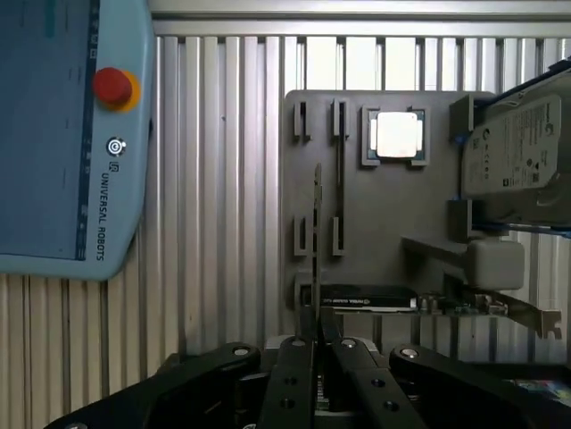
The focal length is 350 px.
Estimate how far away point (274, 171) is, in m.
0.35
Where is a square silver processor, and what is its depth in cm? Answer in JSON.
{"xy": [395, 133], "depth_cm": 32.9}
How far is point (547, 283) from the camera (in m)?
0.35
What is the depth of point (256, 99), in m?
0.35
